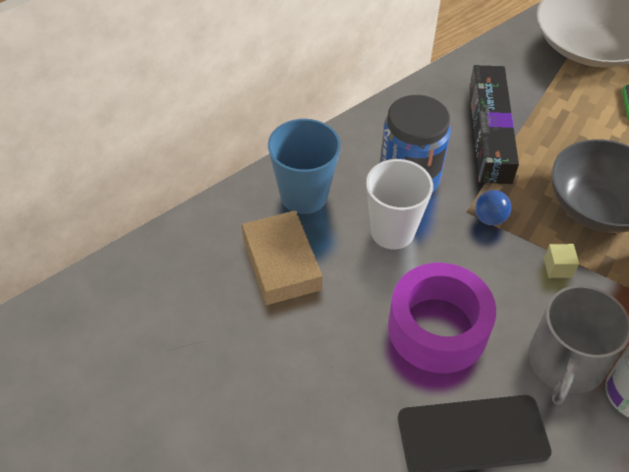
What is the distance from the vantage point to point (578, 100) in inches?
43.27

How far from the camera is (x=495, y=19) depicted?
2.43 m

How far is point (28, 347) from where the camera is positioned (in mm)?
857

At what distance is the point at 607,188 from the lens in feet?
3.27

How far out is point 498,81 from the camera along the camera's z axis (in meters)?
1.06

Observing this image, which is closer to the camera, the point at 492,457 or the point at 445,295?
the point at 492,457

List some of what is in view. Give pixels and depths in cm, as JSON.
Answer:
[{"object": "mug", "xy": [585, 332], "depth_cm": 87.1}]

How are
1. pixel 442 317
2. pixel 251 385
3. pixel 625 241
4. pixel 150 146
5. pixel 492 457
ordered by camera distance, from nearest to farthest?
pixel 492 457 < pixel 251 385 < pixel 442 317 < pixel 625 241 < pixel 150 146

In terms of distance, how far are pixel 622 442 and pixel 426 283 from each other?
255 mm

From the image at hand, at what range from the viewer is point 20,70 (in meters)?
1.11

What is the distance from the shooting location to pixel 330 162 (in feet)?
2.96

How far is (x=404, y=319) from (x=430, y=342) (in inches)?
1.49

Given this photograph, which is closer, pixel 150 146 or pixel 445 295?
pixel 445 295

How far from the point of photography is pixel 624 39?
46.13 inches

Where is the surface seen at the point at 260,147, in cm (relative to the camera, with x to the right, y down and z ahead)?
(-10.8, -17.8, 159.6)

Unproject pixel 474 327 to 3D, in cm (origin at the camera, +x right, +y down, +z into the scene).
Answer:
(16.7, 9.6, 82.3)

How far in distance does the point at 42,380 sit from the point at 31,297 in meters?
0.11

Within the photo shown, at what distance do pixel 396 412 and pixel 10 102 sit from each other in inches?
28.30
